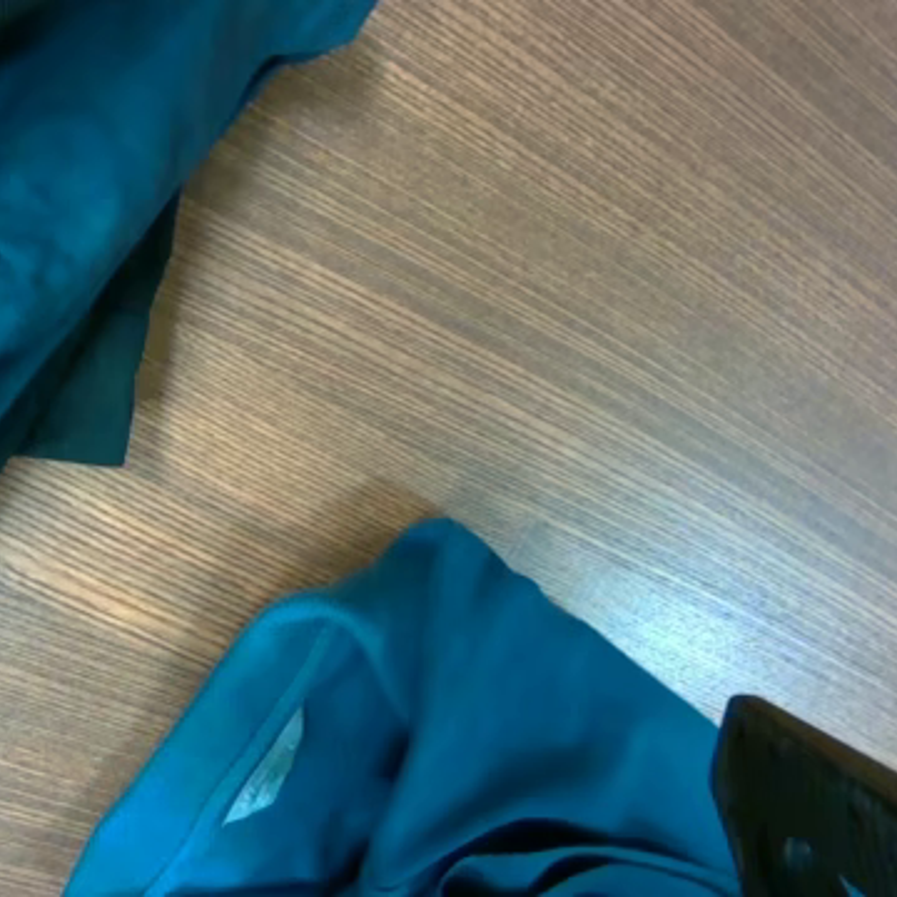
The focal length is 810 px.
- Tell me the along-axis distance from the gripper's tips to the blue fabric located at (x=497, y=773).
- 111 mm
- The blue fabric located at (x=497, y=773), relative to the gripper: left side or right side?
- right
